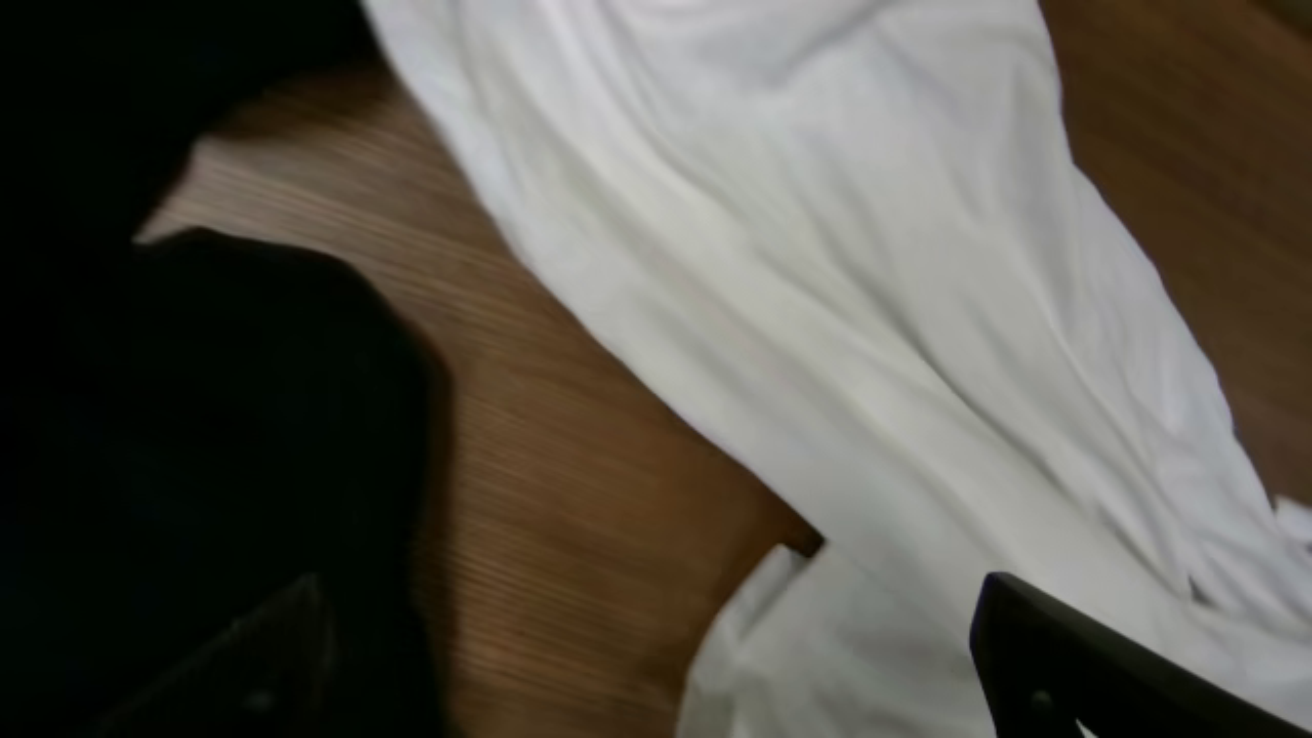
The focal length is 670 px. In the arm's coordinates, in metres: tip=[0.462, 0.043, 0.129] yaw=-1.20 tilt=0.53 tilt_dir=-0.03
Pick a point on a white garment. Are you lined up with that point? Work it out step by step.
White garment: pixel (782, 183)
Spot straight below the gripper: (562, 475)
Error right in the image ≈ 0.081 m
Error up in the image ≈ 0.108 m
Image right, in the arm's axes = (cos(yaw), sin(yaw)) = (cos(-1.20), sin(-1.20)) = (0.362, -0.932)
Image up, in the arm's axes = (-sin(yaw), cos(yaw)) = (0.932, 0.362)
Move = error right · image right + error up · image up = 0.081 · (0.362, -0.932) + 0.108 · (0.932, 0.362) = (0.130, -0.036) m
Target = tip + move = (0.462, 0.043) + (0.130, -0.036) = (0.592, 0.007) m
Length of the move = √(0.130² + (-0.036)²) = 0.135 m
Lined up (within 0.02 m)? 0.135 ≥ 0.02, so no
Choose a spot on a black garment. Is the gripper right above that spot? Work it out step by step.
Black garment: pixel (226, 388)
Spot straight below the gripper: (562, 475)
Error right in the image ≈ -0.100 m
Error up in the image ≈ 0.028 m
Image right, in the arm's axes = (cos(yaw), sin(yaw)) = (cos(-1.20), sin(-1.20)) = (0.362, -0.932)
Image up, in the arm's axes = (-sin(yaw), cos(yaw)) = (0.932, 0.362)
Move = error right · image right + error up · image up = -0.100 · (0.362, -0.932) + 0.028 · (0.932, 0.362) = (-0.010, 0.103) m
Target = tip + move = (0.462, 0.043) + (-0.010, 0.103) = (0.452, 0.146) m
Length of the move = √((-0.010)² + 0.103²) = 0.103 m
Lined up (within 0.02 m)? 0.103 ≥ 0.02, so no
